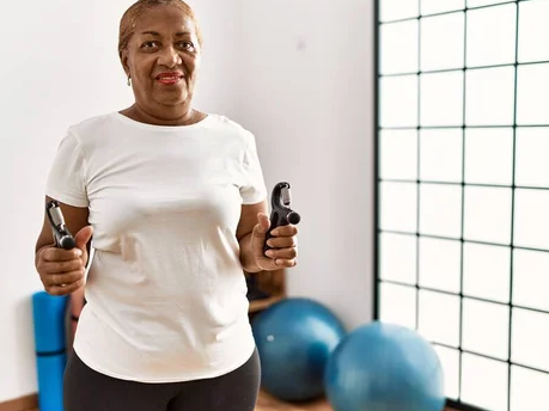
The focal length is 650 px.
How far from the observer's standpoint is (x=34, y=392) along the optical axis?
125 inches

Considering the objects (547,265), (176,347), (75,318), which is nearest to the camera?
(176,347)

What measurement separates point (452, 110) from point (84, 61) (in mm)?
1769

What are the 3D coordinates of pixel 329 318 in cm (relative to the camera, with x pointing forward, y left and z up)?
(319, -27, -56)

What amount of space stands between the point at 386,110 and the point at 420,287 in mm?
849

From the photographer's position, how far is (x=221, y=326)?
4.17ft

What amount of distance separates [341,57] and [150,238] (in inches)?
86.7

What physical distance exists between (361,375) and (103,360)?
1543 mm

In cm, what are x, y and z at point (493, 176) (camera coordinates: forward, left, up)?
(267, -91, 12)

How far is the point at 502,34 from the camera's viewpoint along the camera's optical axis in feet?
8.50

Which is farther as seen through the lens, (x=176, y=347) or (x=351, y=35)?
(x=351, y=35)

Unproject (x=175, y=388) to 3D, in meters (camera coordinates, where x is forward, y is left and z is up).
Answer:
(1.26, 0.19, -0.36)

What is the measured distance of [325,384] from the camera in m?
2.76

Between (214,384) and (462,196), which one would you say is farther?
(462,196)

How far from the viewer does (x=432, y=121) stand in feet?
9.49

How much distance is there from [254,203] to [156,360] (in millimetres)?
405

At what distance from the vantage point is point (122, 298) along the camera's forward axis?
1.23 metres

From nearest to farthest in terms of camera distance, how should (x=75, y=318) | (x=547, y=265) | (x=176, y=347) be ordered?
(x=176, y=347) < (x=547, y=265) < (x=75, y=318)

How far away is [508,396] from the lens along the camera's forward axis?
270 centimetres

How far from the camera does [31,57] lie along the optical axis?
3.02 m

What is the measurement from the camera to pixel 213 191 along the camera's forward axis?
1.26 metres

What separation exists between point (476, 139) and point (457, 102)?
19cm

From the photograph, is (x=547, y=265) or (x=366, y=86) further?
(x=366, y=86)
